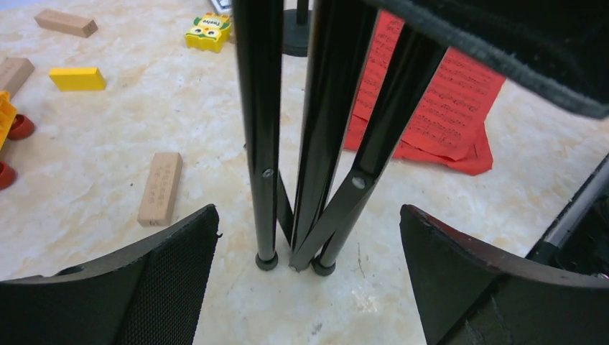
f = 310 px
Q1. If a robot misplaced the colourful toy vehicle @ x=16, y=123 onto the wooden block @ x=155, y=208's location, which direction in the image fixes it, right or left?
A1. left

Q2. If the gripper moves right in the camera's view, relative to the yellow brick @ x=72, y=79 is it heading toward it or away from it?
A2. away from it

Q3. The colourful toy vehicle @ x=16, y=123 lands on which side, left or right, if the image is flipped top-to-bottom?
A3. left

